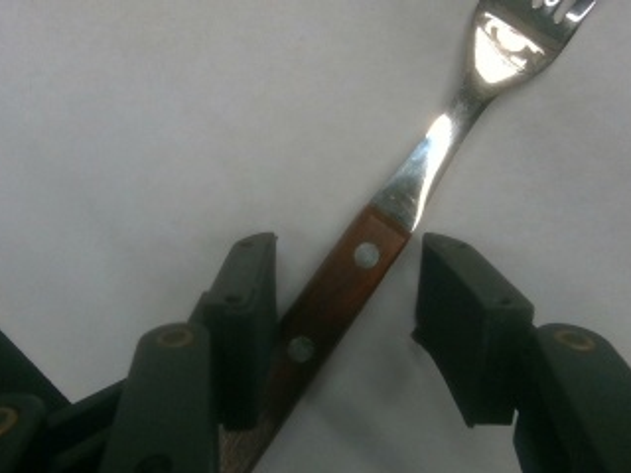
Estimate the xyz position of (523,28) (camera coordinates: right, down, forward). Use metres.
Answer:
(0.051, -0.051, 0.104)

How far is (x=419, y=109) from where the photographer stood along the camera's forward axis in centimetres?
10.8

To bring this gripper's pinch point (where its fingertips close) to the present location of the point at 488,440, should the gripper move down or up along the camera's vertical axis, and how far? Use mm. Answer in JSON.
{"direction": "down", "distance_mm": 42}

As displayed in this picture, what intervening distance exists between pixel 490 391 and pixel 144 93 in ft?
0.338

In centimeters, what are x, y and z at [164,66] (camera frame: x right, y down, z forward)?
(-3.9, -4.4, 10.9)

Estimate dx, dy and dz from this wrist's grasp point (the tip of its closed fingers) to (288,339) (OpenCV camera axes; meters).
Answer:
(-0.013, 0.015, -0.013)

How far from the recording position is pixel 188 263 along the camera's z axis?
110 millimetres

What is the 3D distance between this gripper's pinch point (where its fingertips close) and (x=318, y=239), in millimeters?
11

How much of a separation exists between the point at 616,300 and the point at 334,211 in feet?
0.244

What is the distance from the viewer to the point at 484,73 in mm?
106

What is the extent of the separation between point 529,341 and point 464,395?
0.050ft

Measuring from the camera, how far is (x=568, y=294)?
0.108 m

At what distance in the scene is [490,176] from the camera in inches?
4.24

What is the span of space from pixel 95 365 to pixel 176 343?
0.201ft

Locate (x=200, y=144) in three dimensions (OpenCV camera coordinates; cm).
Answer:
(-3.0, -2.3, 10.9)

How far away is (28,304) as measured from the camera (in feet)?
0.363

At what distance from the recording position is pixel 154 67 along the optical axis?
0.109 metres

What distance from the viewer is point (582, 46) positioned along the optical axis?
107 mm

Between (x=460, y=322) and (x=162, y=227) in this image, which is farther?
(x=162, y=227)

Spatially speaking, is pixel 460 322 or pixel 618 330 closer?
pixel 460 322

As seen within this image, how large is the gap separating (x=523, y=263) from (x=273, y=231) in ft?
0.209

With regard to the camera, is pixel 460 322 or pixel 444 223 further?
pixel 444 223

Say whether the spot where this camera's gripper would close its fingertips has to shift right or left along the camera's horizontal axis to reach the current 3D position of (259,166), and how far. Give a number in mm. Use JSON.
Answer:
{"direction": "left", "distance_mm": 21}

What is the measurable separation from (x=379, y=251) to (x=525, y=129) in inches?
1.94

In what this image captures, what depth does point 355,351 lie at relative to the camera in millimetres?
109
